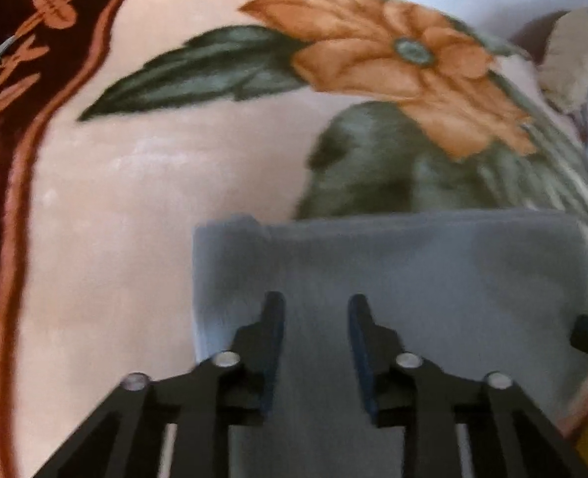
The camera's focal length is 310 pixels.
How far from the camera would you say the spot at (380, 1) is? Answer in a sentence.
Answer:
In this image, the depth of the spot at (380, 1) is roughly 400 mm.
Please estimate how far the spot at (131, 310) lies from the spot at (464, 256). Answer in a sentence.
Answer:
Measured point to point, the spot at (131, 310) and the spot at (464, 256) are 195 mm apart.
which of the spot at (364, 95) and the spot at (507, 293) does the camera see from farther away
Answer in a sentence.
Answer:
Measured from the camera, the farther of the spot at (364, 95) and the spot at (507, 293) is the spot at (364, 95).
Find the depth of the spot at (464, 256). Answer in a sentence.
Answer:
The estimated depth of the spot at (464, 256) from the camera is 172 mm.
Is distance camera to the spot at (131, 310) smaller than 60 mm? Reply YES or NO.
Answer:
NO
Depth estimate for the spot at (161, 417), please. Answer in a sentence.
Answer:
The spot at (161, 417) has a depth from the camera of 70 mm.
